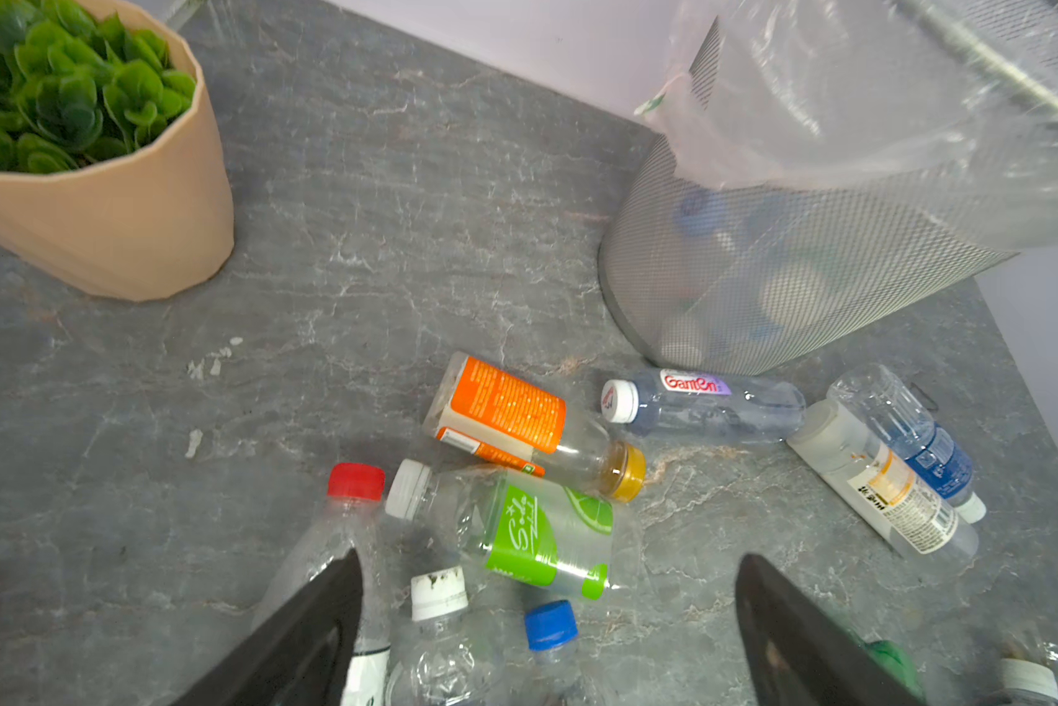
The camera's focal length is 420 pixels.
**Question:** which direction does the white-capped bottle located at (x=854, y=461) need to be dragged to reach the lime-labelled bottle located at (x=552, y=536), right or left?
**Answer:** Left.

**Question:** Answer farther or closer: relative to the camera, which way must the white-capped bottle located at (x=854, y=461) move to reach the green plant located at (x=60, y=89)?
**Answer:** Closer.

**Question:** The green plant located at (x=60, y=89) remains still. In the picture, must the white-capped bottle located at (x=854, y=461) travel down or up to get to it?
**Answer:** Up.

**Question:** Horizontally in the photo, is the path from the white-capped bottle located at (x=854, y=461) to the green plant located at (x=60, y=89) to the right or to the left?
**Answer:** Left.

